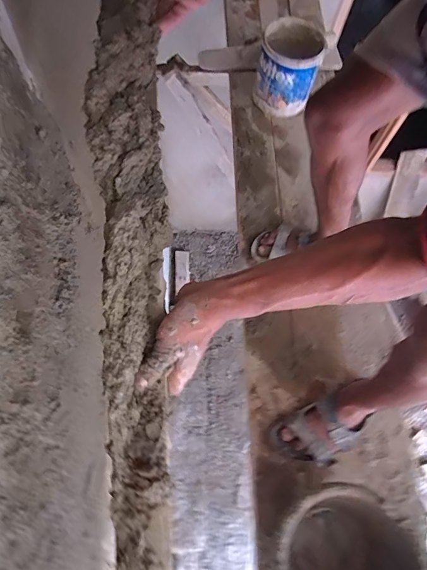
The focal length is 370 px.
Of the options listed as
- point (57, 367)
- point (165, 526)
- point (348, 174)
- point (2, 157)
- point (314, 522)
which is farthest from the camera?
point (314, 522)

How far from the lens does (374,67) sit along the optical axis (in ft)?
1.759

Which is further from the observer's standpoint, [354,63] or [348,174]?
[348,174]

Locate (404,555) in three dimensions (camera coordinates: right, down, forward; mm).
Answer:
(361, 511, 700)

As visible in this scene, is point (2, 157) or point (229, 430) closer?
point (2, 157)

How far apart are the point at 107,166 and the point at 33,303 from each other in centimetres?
16.9

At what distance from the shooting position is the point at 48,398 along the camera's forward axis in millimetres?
436

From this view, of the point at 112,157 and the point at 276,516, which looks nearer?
the point at 112,157

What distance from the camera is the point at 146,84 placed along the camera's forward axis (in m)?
0.391

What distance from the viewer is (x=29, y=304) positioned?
0.394 meters

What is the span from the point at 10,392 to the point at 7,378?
0.054 ft

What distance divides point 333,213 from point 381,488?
0.603m

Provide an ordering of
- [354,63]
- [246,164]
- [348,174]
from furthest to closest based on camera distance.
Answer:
[246,164]
[348,174]
[354,63]

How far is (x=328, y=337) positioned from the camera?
0.907m

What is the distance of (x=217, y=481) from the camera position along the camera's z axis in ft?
8.369

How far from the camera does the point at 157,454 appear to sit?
365 millimetres

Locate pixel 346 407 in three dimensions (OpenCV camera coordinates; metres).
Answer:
(0.278, 0.256, 0.777)

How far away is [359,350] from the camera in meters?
0.907

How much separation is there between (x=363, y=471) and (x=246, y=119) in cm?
102.2

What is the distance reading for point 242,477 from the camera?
254.2 centimetres

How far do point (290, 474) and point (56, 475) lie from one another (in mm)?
511

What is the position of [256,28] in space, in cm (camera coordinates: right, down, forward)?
(15.5, -92.1, 133.1)

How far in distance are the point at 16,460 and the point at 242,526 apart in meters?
2.541
